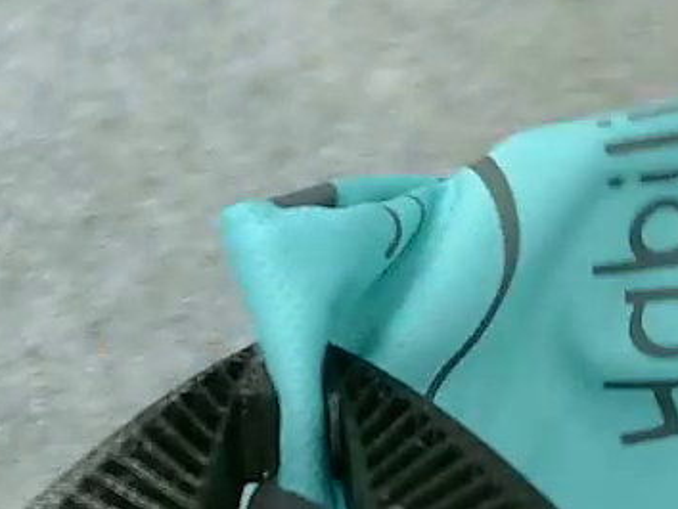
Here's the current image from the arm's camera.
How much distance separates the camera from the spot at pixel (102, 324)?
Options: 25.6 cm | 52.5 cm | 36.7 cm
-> 25.6 cm
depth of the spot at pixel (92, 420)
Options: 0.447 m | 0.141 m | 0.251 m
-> 0.251 m
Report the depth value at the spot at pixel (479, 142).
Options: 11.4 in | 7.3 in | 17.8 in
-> 11.4 in
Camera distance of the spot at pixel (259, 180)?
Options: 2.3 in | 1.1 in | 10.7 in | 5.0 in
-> 10.7 in
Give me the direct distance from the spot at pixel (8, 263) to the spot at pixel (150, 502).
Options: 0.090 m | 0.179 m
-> 0.179 m
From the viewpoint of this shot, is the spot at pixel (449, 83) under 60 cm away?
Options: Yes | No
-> Yes
